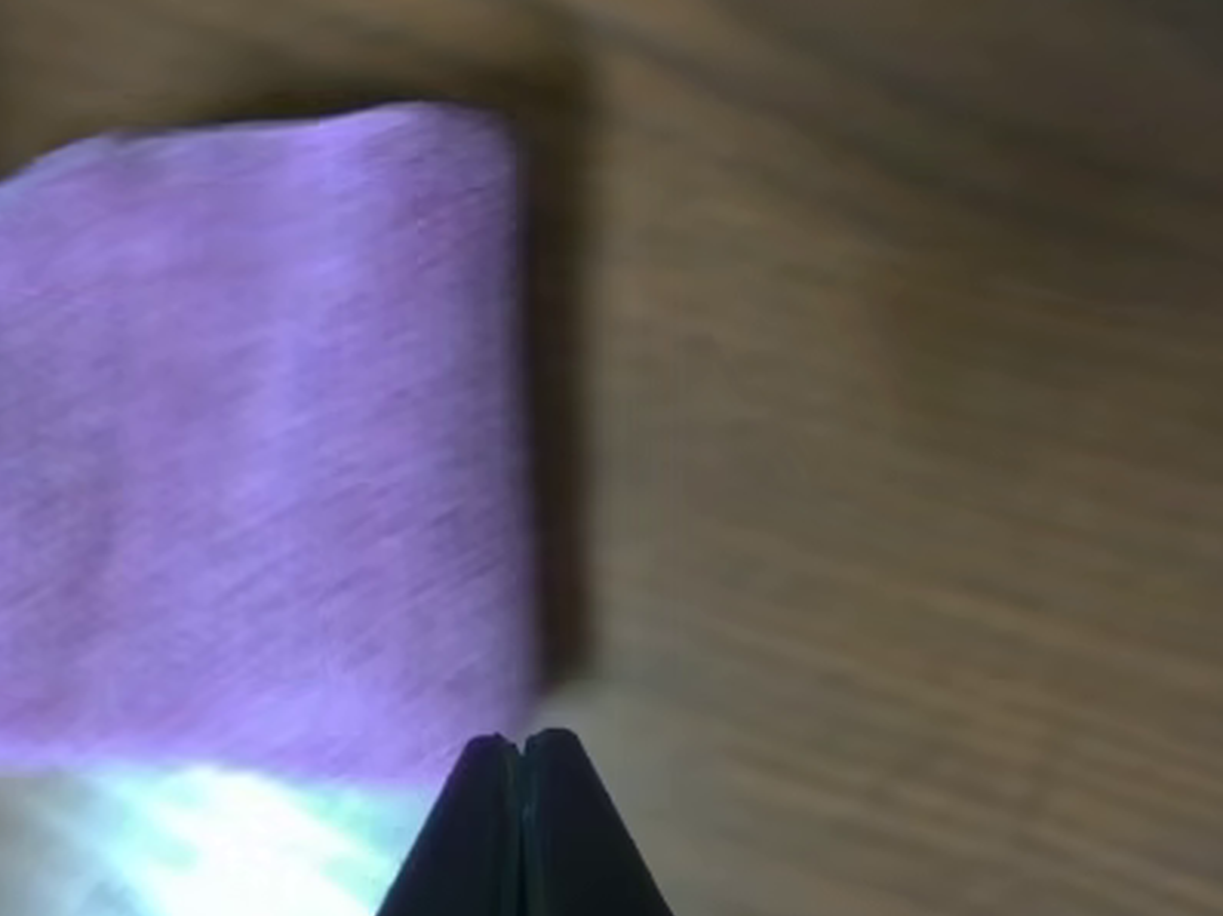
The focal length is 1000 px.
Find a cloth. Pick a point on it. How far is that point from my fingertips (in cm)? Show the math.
Where the fingertips would meet: pixel (505, 807), depth ≈ 9.5 cm
Cloth: pixel (96, 456), depth ≈ 18.1 cm
Ahead = object depth − fingertip depth = 18.1 − 9.5 = 8.6 cm
Right of the fingertips ≈ -7.5 cm
Down from the fingertips ≈ -3.2 cm
Total distance = √(ahead² + right² + down²) = √(8.6² + (-7.5)² + (-3.2)²) = 11.9 cm
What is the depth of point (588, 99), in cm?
19.3
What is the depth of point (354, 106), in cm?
19.9
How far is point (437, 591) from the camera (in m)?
0.17
